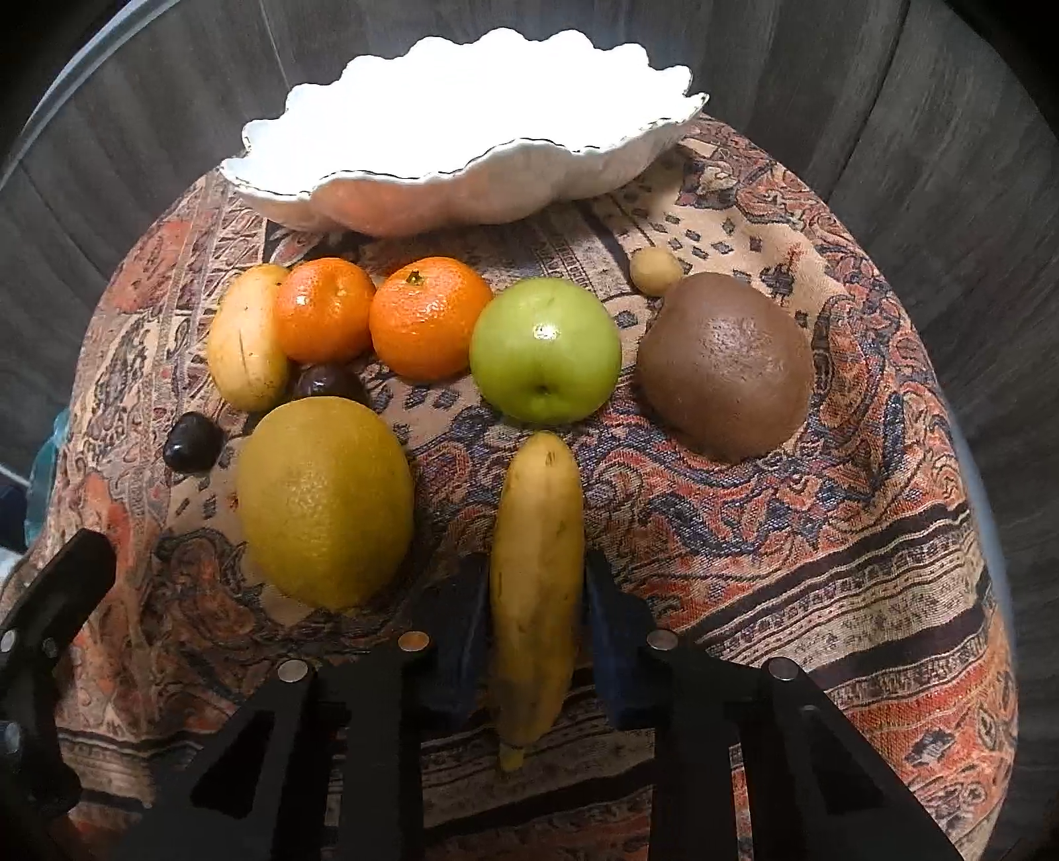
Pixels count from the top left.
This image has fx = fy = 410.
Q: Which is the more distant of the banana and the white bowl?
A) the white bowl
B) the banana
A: A
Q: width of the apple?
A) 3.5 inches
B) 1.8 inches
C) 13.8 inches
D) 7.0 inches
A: B
